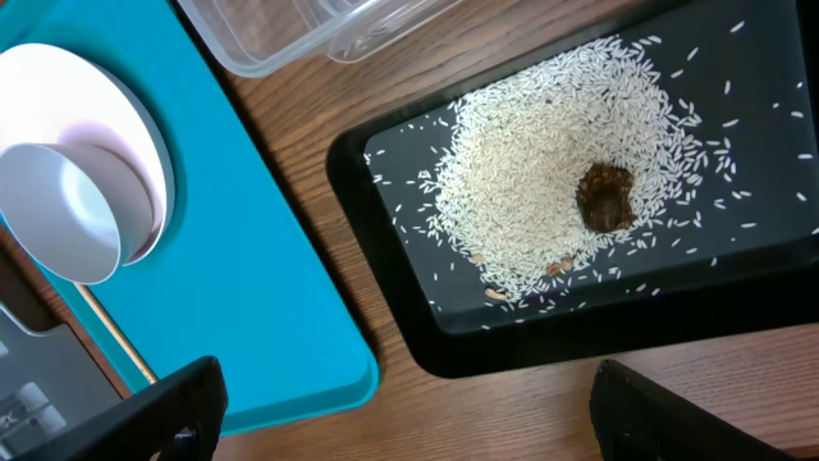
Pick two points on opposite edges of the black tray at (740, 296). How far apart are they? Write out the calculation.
Physical size ≈ 19.5 cm
Opposite edges: (565, 39), (613, 351)
Size in pixels = sqrt((613 - 565)^2 + (351 - 39)^2) = 316 px
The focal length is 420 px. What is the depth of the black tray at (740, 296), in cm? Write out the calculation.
Depth = focal length * physical size / size in pixels = 420 * 19.5 / 316 = 25.9 cm
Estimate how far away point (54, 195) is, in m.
0.365
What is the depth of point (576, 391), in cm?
32.0
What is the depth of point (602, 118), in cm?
24.3
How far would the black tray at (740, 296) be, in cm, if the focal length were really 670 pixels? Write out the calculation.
Depth = focal length * physical size / size in pixels = 670 * 19.5 / 316 = 41.3 cm
